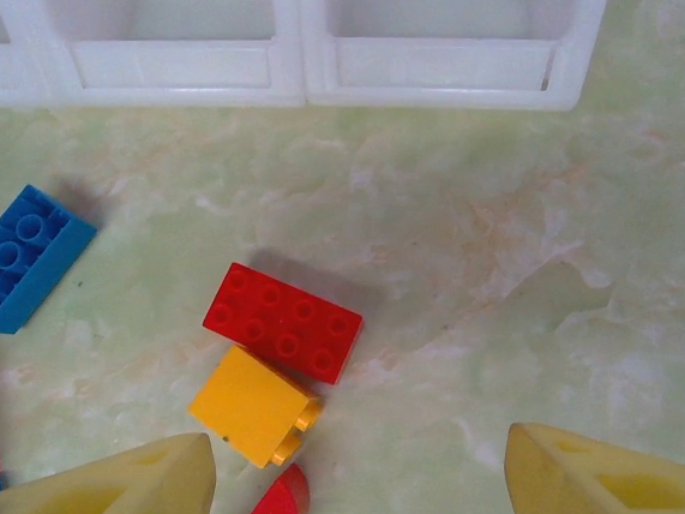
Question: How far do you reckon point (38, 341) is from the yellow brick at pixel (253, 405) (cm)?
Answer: 12.6

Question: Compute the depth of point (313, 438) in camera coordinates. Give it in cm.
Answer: 20.6

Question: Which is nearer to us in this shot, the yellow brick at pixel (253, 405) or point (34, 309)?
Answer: yellow brick at pixel (253, 405)

